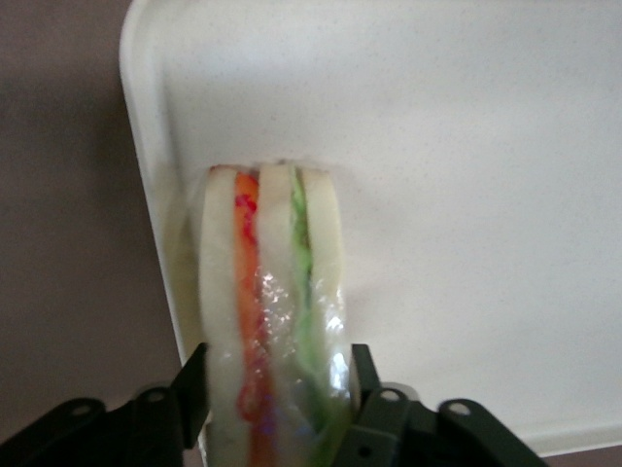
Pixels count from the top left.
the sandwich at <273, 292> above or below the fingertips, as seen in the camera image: above
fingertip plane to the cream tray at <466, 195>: 15 mm
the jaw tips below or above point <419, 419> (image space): above
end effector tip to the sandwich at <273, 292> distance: 58 mm
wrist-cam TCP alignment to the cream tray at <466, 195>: right 80 mm and up 70 mm
